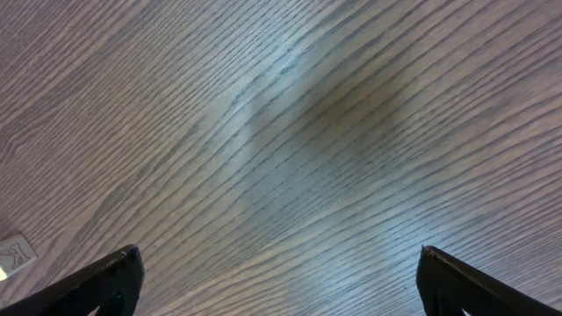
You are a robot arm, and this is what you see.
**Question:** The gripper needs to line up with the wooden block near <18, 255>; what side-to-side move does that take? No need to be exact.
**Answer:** 25 centimetres to the left

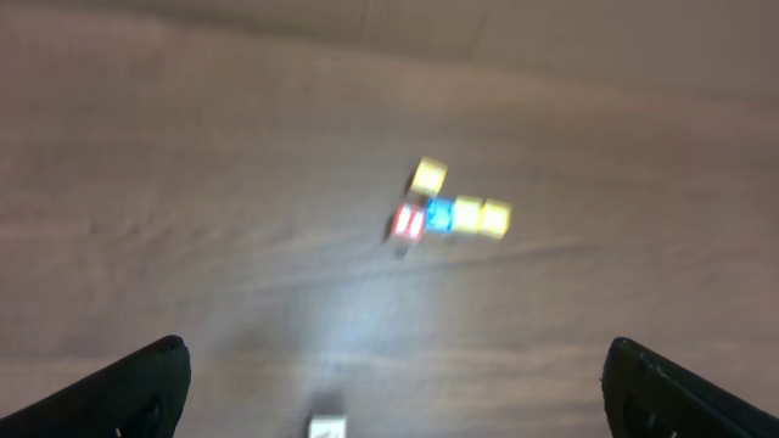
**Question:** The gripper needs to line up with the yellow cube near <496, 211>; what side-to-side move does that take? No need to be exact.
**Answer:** 11 centimetres to the right

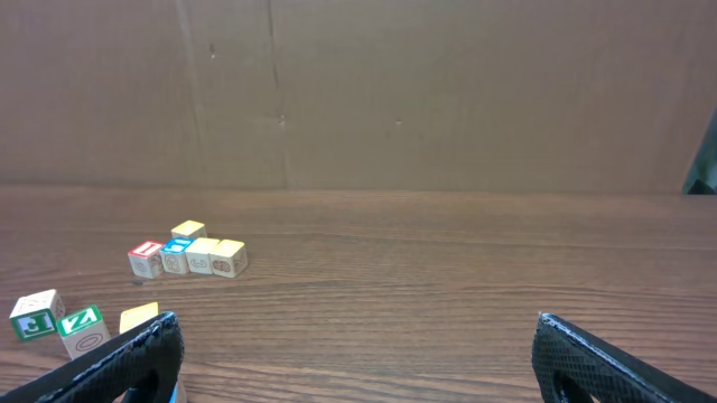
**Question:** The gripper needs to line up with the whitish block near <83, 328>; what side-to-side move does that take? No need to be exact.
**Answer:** 24 centimetres to the left

